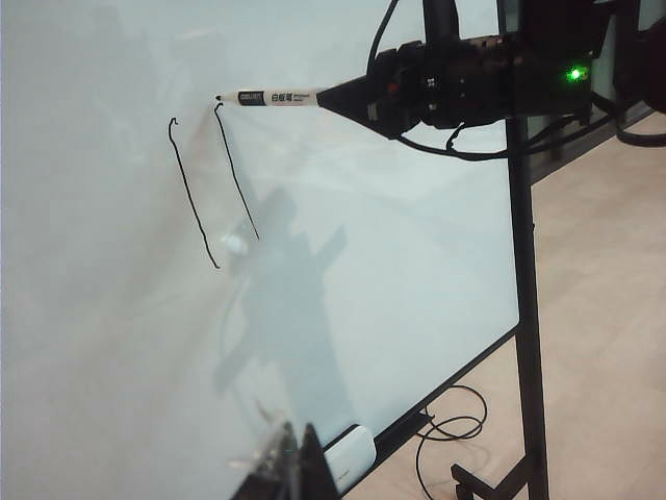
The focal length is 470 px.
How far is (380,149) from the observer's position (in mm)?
600

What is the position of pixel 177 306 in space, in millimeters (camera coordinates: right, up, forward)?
(-166, -56, 477)

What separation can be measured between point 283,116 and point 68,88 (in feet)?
0.659

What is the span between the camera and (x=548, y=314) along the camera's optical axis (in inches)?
81.91

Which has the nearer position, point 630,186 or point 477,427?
point 477,427

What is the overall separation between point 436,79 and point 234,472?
48.3 cm

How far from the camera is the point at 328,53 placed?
52.6 cm

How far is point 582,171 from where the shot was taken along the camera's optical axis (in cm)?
362.1

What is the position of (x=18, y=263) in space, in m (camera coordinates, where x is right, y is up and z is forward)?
(-0.265, -0.010, 0.388)

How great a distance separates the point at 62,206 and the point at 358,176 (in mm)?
321

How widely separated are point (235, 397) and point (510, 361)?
1.547m

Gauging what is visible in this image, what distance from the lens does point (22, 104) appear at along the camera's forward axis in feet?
1.208

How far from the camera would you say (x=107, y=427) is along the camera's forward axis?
45.9 centimetres

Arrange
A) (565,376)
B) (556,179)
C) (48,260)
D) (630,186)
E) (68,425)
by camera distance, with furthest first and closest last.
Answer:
(556,179), (630,186), (565,376), (68,425), (48,260)

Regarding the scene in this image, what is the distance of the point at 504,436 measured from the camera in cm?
152.1

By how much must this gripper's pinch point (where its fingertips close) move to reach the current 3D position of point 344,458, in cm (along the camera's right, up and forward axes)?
(1.3, -23.8, 53.5)

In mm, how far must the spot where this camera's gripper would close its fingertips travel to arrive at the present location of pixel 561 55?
292

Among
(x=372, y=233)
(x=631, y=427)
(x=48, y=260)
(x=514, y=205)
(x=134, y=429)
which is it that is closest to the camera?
(x=48, y=260)

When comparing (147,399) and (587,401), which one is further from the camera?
(587,401)

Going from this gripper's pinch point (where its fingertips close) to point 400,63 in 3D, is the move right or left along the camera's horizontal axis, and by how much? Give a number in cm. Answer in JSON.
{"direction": "right", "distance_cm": 4.9}

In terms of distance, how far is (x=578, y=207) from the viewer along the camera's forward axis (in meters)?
3.035

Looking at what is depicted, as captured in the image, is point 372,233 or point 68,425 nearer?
point 68,425

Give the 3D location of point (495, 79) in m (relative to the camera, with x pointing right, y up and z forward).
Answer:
(0.102, 0.113, 0.314)

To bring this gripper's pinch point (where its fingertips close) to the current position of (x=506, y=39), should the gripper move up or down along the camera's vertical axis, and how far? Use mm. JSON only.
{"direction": "up", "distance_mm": 178}

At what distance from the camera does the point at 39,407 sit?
418 millimetres

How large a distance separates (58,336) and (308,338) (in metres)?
0.270

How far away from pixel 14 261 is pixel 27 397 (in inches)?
4.76
